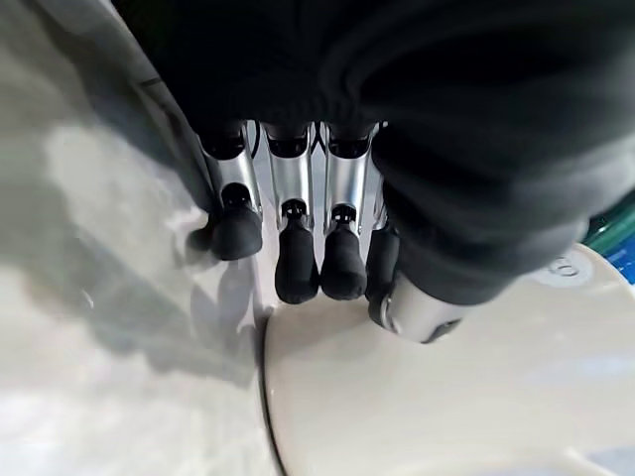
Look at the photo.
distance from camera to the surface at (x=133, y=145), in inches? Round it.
3 inches
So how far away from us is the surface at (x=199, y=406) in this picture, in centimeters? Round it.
10 centimeters
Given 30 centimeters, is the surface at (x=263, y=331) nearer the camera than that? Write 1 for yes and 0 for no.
1
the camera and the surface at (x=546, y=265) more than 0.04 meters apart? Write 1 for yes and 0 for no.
1
